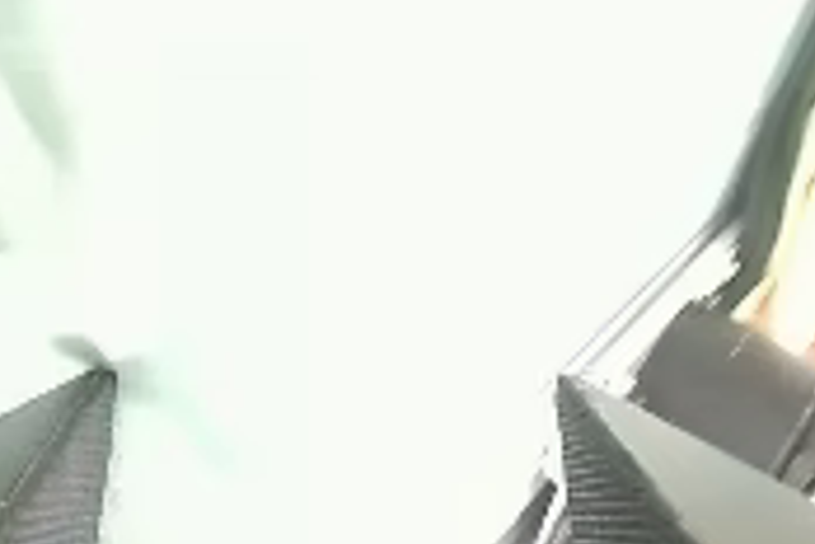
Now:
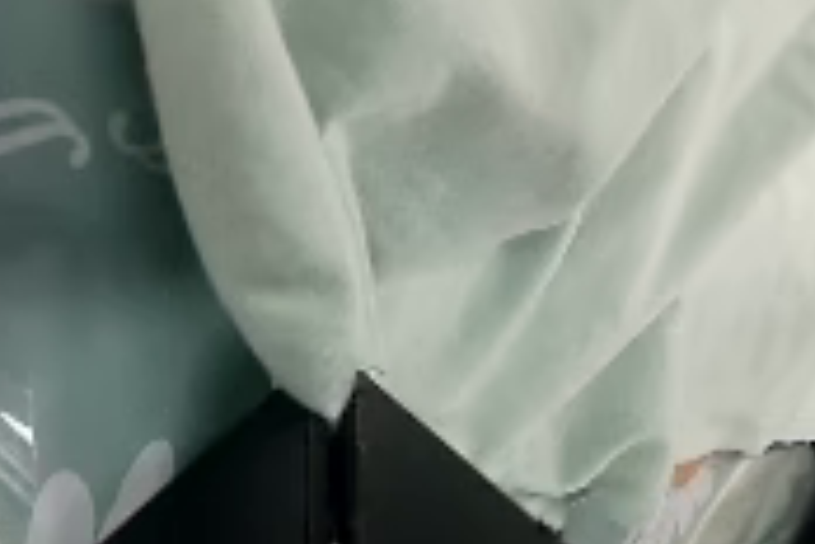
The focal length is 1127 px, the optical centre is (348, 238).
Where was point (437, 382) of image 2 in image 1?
out of view
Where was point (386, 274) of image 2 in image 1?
out of view
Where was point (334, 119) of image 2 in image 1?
out of view
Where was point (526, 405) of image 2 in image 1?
out of view
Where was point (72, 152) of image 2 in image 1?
out of view
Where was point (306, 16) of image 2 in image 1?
out of view
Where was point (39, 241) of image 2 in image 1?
out of view
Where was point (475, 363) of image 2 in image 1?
out of view
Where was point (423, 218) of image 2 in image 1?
out of view
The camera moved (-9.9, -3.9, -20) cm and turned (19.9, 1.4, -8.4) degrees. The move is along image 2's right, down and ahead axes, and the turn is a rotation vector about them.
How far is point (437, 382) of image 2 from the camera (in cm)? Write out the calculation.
Match in image 1: out of view, so can't triangulate
Depth ≈ 25.1 cm
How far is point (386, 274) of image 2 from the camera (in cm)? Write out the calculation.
Match in image 1: out of view, so can't triangulate
Depth ≈ 21.8 cm
